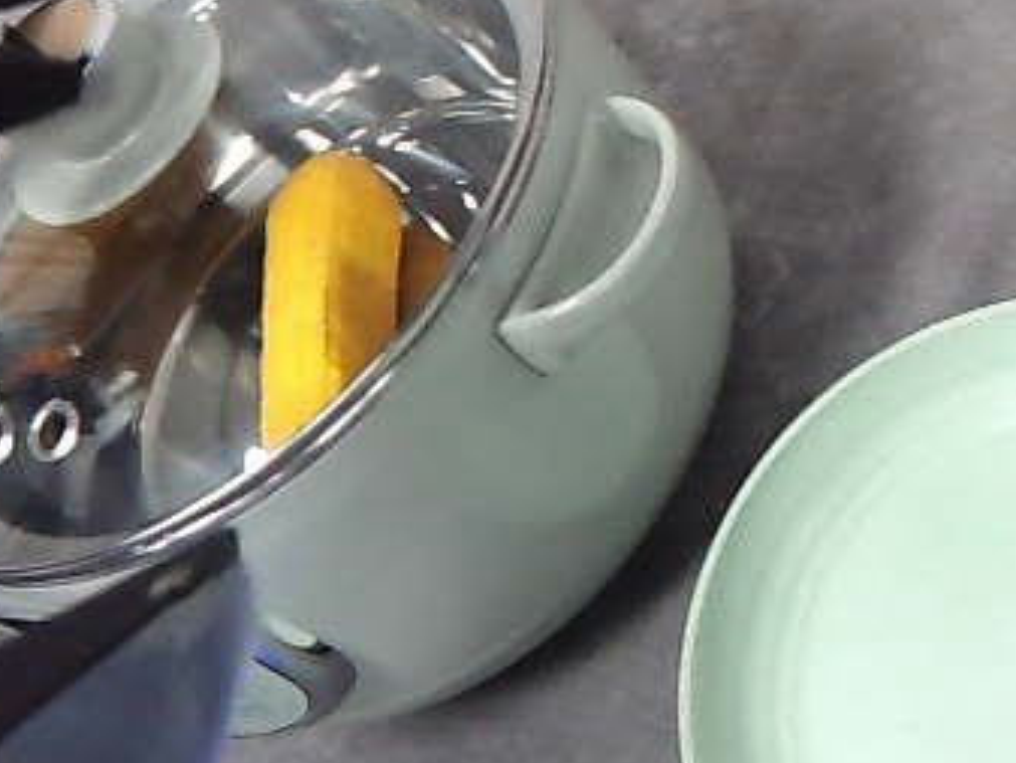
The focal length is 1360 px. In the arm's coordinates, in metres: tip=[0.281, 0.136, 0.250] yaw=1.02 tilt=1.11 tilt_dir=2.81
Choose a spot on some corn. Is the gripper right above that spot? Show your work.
Corn: at (327, 297)
Spot straight below the gripper: below the picture
Gap right in the picture ≈ -0.180 m
Gap up in the picture ≈ 0.203 m
Picture right, in the arm's axes = (cos(yaw), sin(yaw)) = (cos(1.02), sin(1.02)) = (0.523, 0.852)
Picture up, in the arm's axes = (-sin(yaw), cos(yaw)) = (-0.852, 0.523)
Move = gap right × picture right + gap up × picture up = -0.180 × (0.523, 0.852) + 0.203 × (-0.852, 0.523) = (-0.267, -0.047) m
Goal = tip + move = (0.281, 0.136) + (-0.267, -0.047) = (0.014, 0.089) m
Distance to move = √((-0.267)² + (-0.047)²) = 0.271 m
Lined up (within 0.02 m)? 0.271 ≥ 0.02, so no
